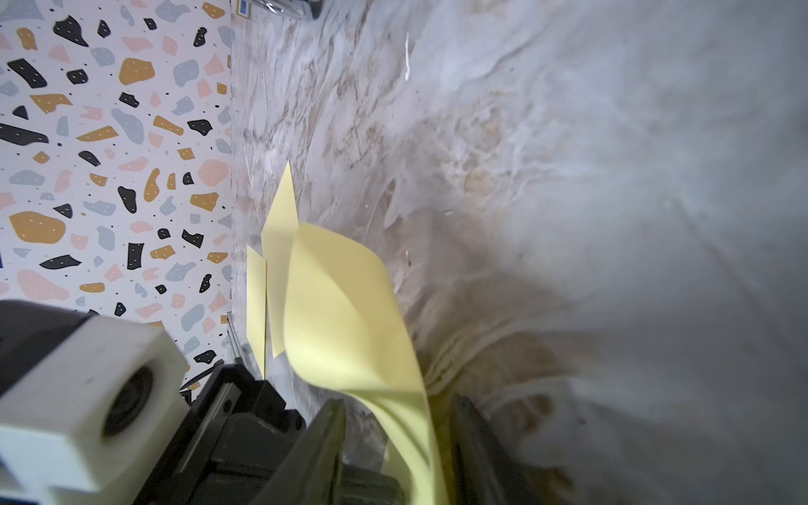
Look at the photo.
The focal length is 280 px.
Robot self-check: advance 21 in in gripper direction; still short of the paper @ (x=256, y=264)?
no
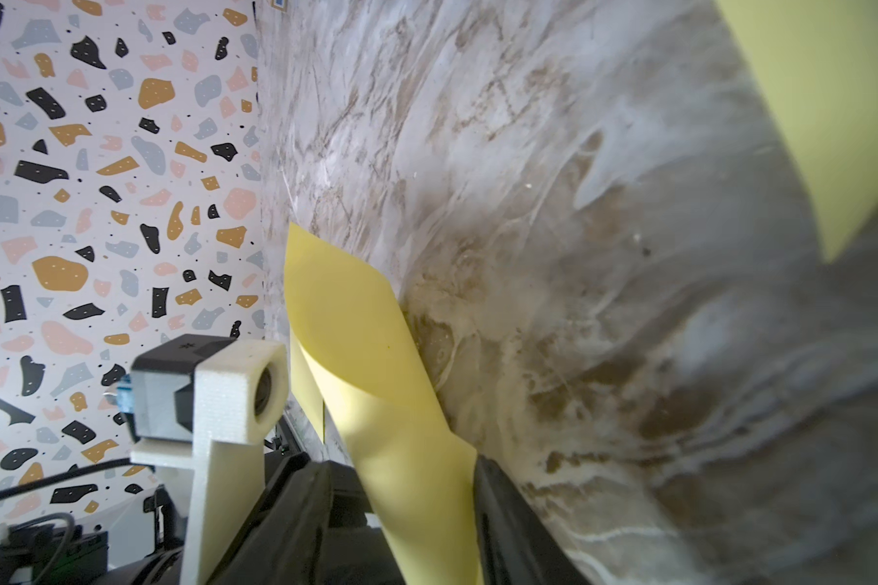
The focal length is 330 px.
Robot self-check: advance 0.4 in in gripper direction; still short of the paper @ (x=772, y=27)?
yes
